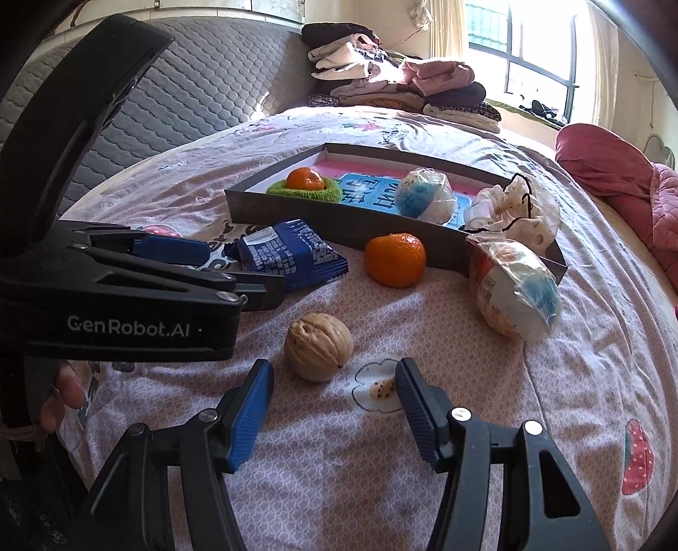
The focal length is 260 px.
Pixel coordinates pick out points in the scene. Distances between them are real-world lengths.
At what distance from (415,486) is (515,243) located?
13.7 centimetres

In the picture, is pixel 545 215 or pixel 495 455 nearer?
pixel 495 455

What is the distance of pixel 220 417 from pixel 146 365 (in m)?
0.09

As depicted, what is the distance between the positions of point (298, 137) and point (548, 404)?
0.59m

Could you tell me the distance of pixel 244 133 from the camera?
55.4cm

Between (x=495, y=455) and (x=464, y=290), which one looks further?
(x=464, y=290)

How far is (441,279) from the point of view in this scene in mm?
163

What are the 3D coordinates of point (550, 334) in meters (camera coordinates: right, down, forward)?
(0.111, 0.019, 0.100)

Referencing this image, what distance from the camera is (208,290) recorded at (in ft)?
0.23

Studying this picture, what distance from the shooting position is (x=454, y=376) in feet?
0.39

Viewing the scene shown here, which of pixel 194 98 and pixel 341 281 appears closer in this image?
pixel 341 281

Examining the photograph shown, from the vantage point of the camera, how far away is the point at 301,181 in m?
0.23

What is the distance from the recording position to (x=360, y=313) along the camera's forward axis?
0.15 metres

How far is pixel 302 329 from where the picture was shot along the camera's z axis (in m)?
0.12

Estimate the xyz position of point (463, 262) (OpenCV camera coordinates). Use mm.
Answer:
(89, -24, 166)

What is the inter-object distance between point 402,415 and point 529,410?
73 mm

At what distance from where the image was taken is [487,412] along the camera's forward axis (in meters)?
0.10

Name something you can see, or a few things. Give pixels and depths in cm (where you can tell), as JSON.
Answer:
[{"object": "grey padded headboard", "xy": [169, 98]}, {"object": "crumpled white bag", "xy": [513, 211], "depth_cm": 18.0}, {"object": "green knitted ring", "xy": [305, 195]}, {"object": "walnut", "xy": [318, 346], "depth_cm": 10.9}, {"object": "wrapped blue-white ball", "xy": [426, 195], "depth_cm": 17.1}, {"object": "pink quilt", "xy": [614, 178]}]
